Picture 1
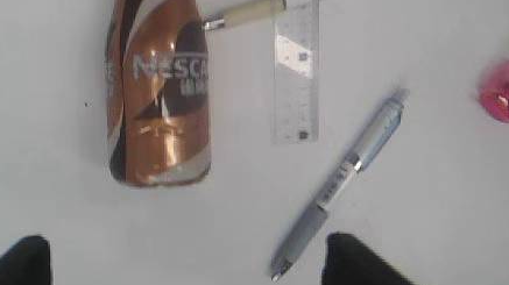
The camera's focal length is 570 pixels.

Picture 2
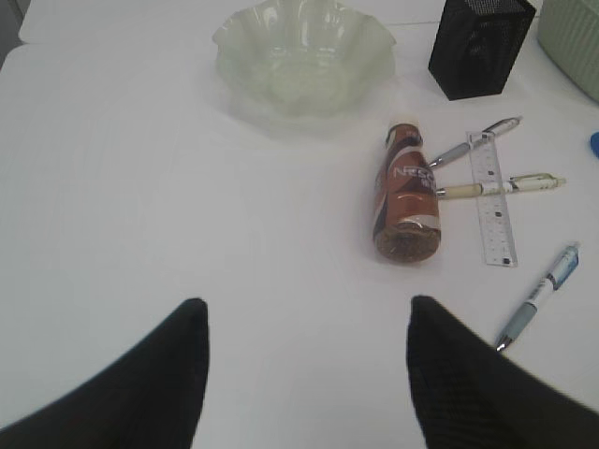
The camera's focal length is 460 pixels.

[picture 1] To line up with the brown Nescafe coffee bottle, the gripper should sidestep left.
